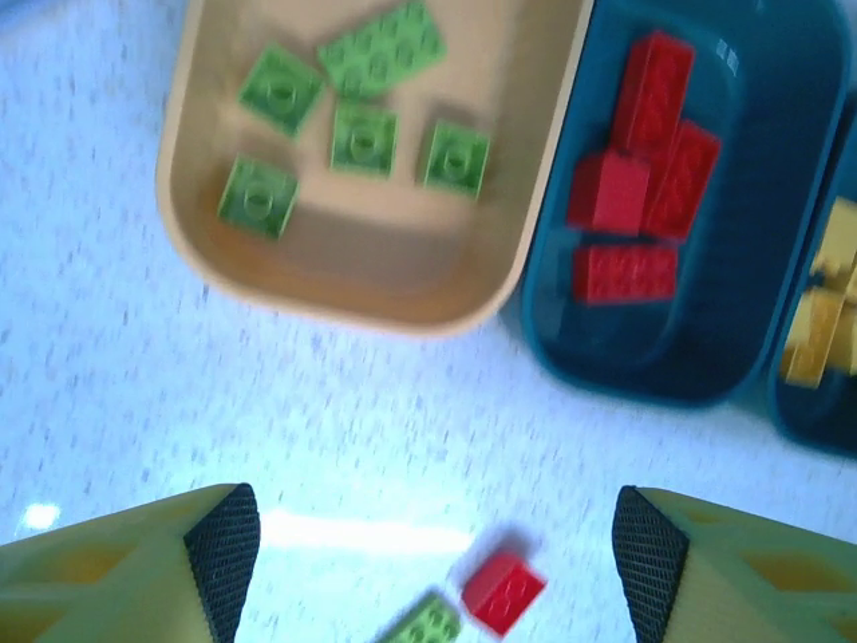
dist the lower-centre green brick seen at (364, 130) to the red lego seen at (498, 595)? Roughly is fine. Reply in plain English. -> It comes to 29 centimeters.
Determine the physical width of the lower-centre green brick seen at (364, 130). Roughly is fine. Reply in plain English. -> 3 centimeters, roughly.
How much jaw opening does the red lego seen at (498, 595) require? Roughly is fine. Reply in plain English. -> I'd say 5 centimeters.
